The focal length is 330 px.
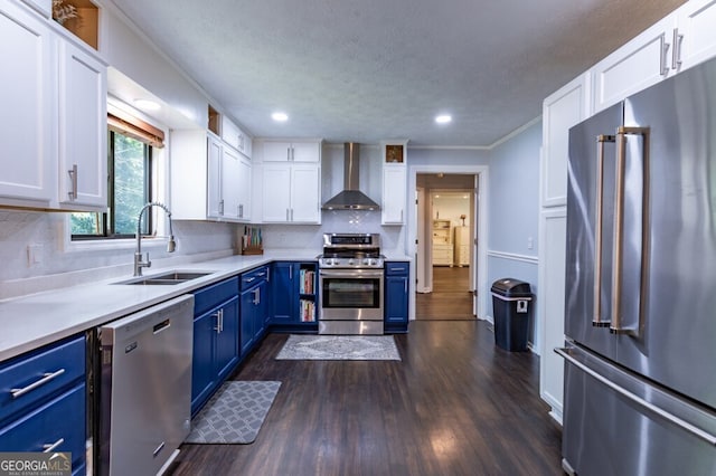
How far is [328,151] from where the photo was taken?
471cm

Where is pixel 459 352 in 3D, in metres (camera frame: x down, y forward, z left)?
(1.21, 3.44, -1.07)

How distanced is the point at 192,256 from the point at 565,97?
3408 millimetres

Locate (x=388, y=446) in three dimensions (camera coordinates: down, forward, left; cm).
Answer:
(124, 193, -18)

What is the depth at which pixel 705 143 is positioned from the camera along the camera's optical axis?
1.07m

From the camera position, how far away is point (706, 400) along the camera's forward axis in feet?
3.44

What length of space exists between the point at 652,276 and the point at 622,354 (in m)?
0.37

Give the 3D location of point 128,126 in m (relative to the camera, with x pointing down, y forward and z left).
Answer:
(-0.84, 2.44, 1.73)

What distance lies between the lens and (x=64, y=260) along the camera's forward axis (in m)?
1.90

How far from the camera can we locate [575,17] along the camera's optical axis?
6.10 ft

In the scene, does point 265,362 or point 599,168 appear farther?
point 265,362

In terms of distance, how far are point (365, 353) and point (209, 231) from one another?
2222 mm

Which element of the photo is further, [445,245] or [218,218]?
[445,245]

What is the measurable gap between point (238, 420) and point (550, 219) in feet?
8.14

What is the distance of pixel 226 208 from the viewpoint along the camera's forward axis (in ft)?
11.5

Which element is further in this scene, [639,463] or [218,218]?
[218,218]

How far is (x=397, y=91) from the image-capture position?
2836mm

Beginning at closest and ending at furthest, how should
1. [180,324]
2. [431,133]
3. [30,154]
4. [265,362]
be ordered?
[30,154], [180,324], [265,362], [431,133]

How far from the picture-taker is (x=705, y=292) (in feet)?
3.48

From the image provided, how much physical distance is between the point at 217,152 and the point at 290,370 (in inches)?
88.7

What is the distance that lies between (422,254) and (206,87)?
5.04 m

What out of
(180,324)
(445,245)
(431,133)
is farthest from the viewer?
(445,245)

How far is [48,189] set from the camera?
1451 millimetres
